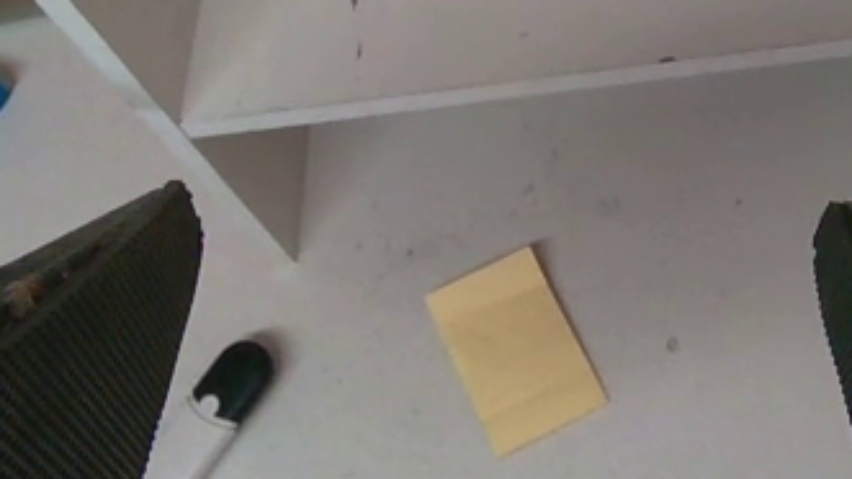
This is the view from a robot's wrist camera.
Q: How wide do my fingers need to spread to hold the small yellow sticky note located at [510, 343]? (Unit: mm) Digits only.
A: 50
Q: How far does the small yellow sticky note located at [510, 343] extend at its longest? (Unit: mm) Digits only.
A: 75
